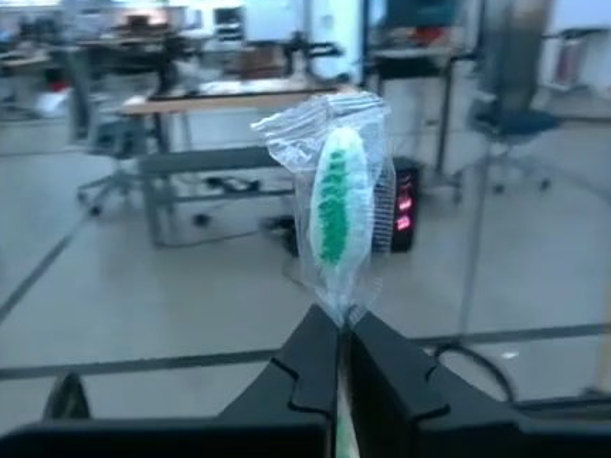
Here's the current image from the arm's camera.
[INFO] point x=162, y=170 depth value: 2433 millimeters
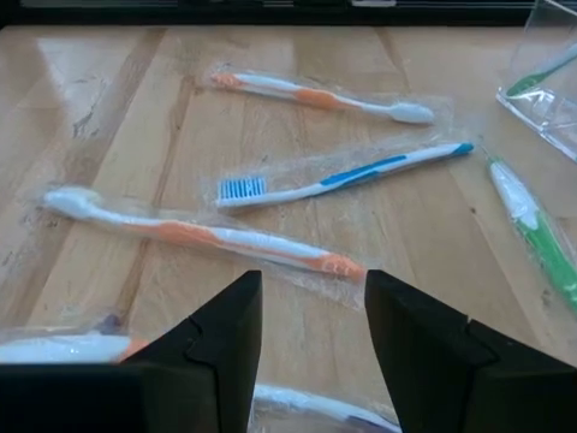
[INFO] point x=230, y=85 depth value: 337 millimeters
